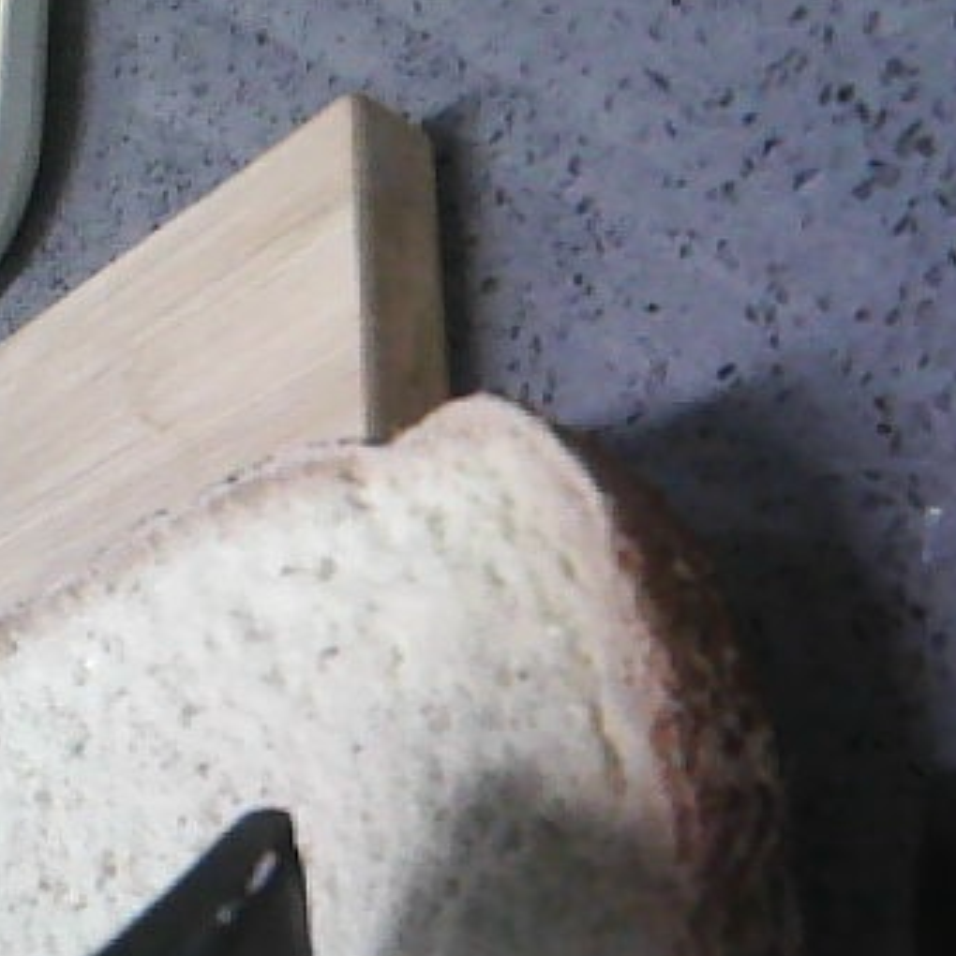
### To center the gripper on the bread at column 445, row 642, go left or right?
left

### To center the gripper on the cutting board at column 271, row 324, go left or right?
left

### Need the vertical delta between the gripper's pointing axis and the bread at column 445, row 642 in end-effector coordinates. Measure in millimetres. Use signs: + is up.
+11

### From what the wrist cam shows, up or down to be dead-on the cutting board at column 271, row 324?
up

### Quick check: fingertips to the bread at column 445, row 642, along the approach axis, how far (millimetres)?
27

